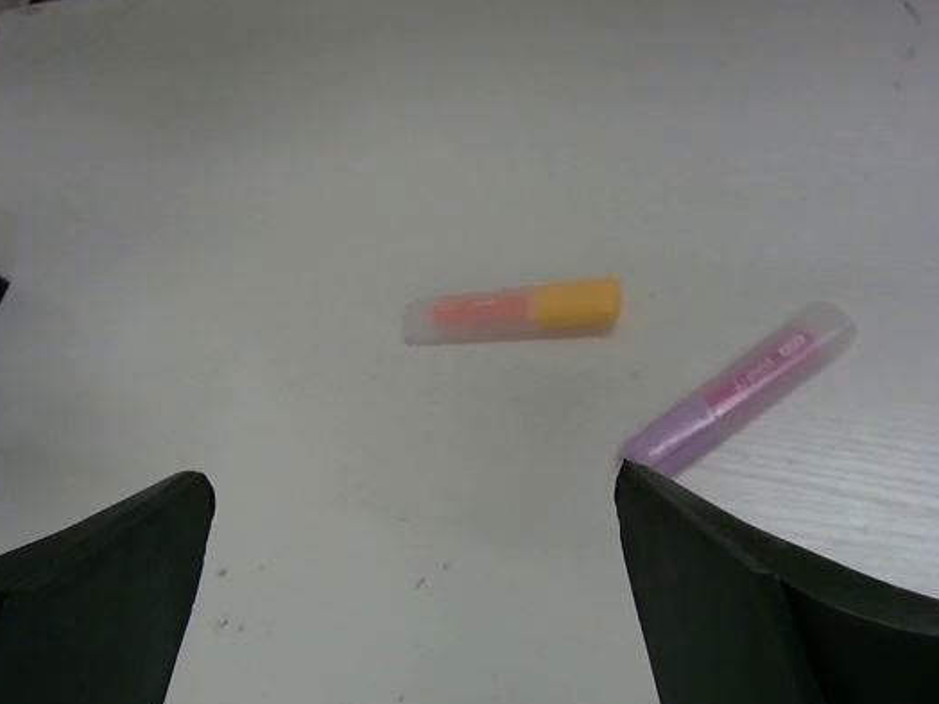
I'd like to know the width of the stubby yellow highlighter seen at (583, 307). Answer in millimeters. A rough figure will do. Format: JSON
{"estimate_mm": 27}
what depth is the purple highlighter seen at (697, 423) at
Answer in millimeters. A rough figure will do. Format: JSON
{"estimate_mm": 311}
